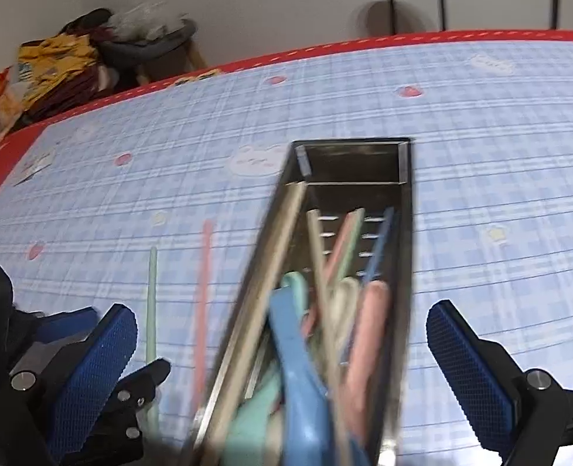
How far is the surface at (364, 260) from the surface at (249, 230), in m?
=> 0.097 meters
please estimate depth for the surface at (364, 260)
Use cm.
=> 24.4 centimeters
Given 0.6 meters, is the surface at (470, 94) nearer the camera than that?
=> yep
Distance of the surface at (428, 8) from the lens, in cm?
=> 97.7 centimeters
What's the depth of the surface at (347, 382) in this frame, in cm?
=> 18.7 centimeters
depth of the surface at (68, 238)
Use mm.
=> 343 millimeters
